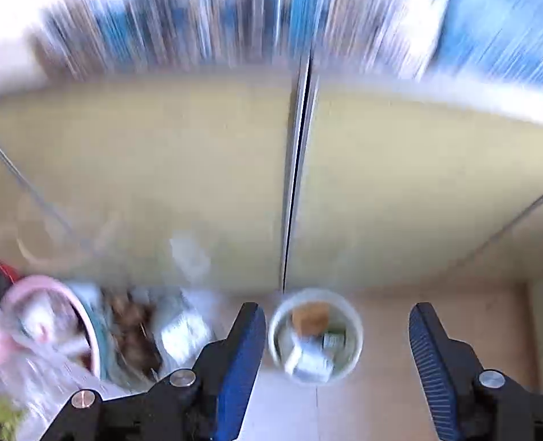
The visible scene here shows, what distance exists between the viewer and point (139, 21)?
0.180 metres

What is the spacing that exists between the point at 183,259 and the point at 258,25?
50.6 cm

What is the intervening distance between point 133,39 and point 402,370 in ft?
2.843

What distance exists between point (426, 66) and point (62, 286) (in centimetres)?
82.0

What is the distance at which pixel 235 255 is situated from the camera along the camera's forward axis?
60.5 cm

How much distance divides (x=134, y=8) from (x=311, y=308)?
2.068 feet

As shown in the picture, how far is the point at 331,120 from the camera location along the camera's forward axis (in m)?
0.291

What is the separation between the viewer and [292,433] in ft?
2.360

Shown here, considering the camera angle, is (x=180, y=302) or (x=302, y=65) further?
(x=180, y=302)

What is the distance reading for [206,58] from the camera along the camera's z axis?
0.674ft

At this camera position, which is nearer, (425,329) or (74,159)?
(425,329)

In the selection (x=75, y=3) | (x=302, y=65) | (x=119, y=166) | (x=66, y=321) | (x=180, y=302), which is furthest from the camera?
(x=180, y=302)

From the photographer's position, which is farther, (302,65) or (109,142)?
(109,142)

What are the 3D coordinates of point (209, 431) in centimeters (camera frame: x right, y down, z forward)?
(-1.6, 4.6, 6.8)

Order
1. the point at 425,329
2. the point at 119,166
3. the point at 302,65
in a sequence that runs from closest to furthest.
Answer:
the point at 425,329
the point at 302,65
the point at 119,166

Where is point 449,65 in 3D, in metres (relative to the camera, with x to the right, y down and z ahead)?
(0.111, -0.103, 0.191)

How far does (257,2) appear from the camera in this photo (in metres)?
0.173

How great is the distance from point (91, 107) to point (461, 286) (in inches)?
35.17

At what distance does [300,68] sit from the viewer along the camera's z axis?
240 mm

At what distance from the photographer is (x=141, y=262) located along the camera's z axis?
0.649m

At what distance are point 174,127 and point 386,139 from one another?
0.194 meters

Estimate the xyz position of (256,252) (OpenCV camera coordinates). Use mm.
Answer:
(-25, 52, 585)

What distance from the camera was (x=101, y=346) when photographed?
696 mm
